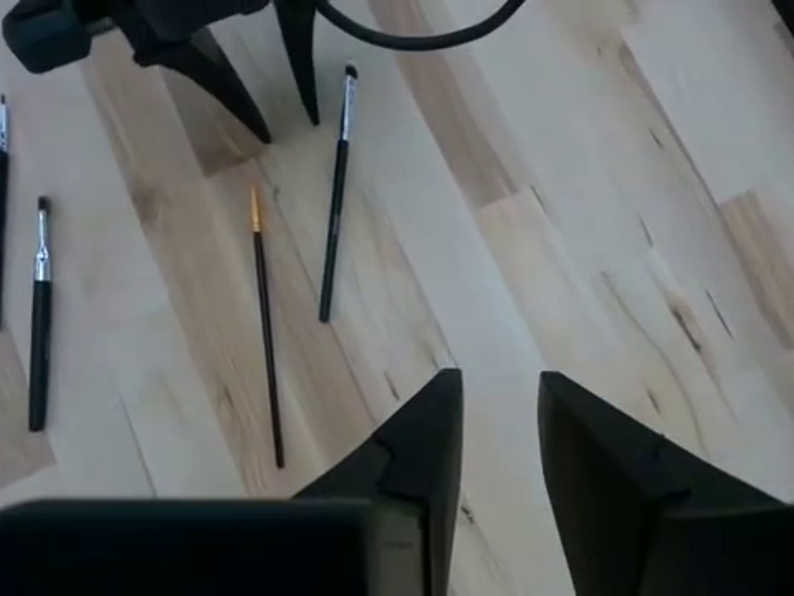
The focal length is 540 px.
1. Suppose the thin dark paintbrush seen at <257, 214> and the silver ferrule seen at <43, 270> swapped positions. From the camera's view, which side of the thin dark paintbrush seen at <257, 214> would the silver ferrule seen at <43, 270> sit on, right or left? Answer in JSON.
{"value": "right"}
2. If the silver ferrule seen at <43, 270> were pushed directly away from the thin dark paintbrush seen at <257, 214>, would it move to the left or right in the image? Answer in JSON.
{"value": "left"}
